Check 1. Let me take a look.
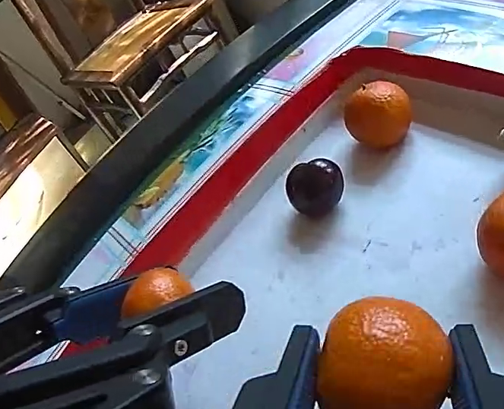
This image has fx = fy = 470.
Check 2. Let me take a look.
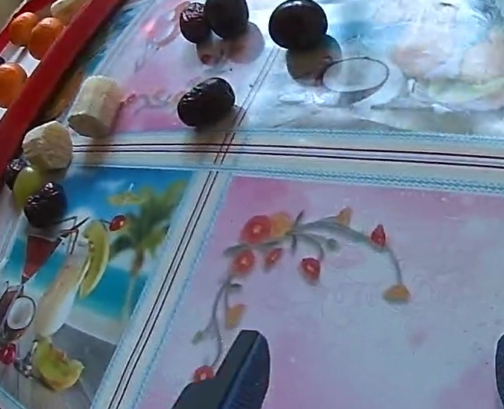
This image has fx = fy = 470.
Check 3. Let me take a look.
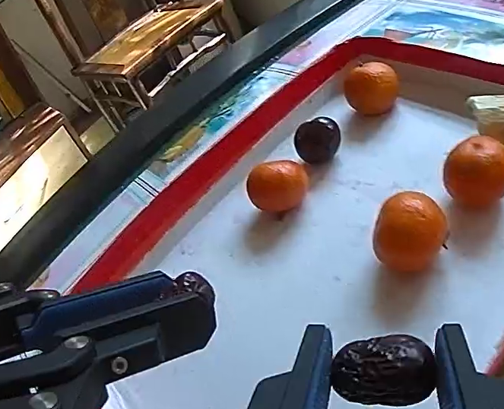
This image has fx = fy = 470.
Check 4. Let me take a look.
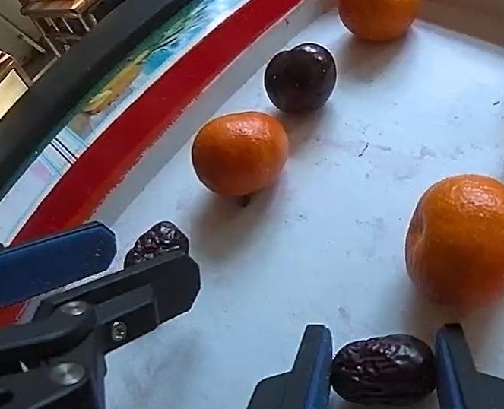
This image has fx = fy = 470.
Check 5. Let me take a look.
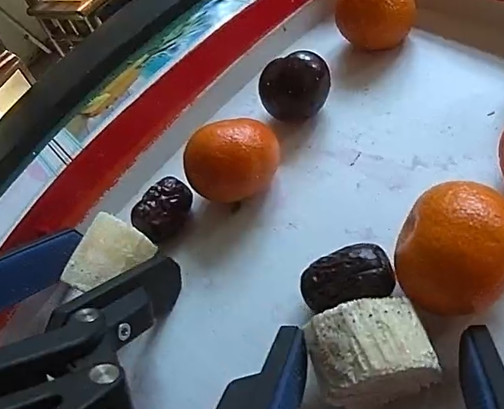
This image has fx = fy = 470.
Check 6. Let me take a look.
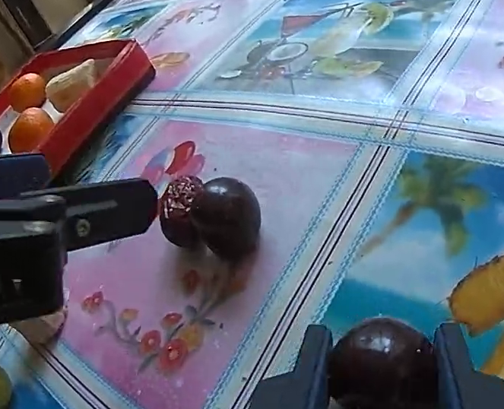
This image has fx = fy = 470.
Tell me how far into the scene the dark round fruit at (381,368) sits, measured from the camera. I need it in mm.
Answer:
about 98mm
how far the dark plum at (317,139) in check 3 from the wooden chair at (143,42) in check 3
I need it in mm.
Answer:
about 1271mm
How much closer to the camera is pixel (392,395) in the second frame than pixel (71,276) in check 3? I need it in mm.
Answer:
196mm
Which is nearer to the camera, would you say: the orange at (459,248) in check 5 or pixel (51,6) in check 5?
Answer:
the orange at (459,248) in check 5
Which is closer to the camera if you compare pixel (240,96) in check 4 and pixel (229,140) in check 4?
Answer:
pixel (229,140) in check 4
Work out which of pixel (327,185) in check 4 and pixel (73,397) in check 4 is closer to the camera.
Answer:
pixel (73,397) in check 4
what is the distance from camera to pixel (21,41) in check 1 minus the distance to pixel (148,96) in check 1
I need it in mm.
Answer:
about 368mm
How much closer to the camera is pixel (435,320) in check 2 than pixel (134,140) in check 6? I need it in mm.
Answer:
138mm
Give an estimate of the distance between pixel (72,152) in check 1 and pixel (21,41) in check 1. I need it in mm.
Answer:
about 557mm
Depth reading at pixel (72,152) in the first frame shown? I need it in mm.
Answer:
about 1633mm
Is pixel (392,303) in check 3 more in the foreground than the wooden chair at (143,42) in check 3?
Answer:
yes
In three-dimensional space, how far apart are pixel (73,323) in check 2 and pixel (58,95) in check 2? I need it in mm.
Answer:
about 198mm
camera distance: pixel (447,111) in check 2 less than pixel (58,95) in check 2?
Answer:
yes
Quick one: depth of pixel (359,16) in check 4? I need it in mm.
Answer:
about 185mm
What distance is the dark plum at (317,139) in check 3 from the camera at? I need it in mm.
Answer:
about 270mm
